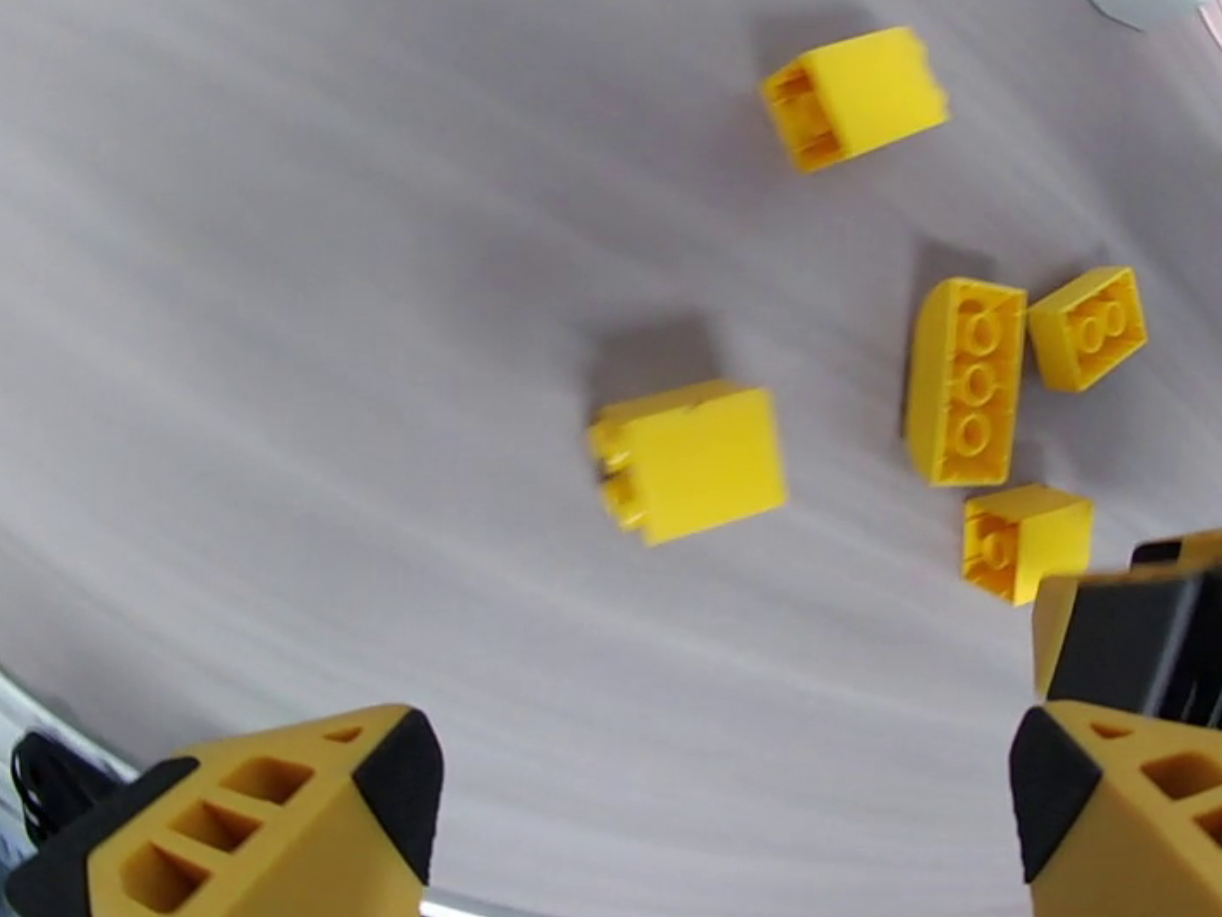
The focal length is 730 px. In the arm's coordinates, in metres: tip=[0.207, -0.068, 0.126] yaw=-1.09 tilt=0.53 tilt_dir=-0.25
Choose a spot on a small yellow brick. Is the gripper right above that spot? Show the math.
Small yellow brick: at (1027, 534)
Where the gripper would land: (553, 549)
Error right in the picture ≈ 0.149 m
Error up in the picture ≈ -0.003 m
Picture right, in the arm's axes = (cos(yaw), sin(yaw)) = (cos(-1.09), sin(-1.09)) = (0.462, -0.887)
Picture up, in the arm's axes = (-sin(yaw), cos(yaw)) = (0.887, 0.462)
Move = error right × picture right + error up × picture up = 0.149 × (0.462, -0.887) + (-0.003) × (0.887, 0.462) = (0.066, -0.134) m
Target = tip + move = (0.207, -0.068) + (0.066, -0.134) = (0.273, -0.202) m
Distance to move = √(0.066² + (-0.134)²) = 0.149 m
Lined up (within 0.02 m)? 0.149 ≥ 0.02, so no
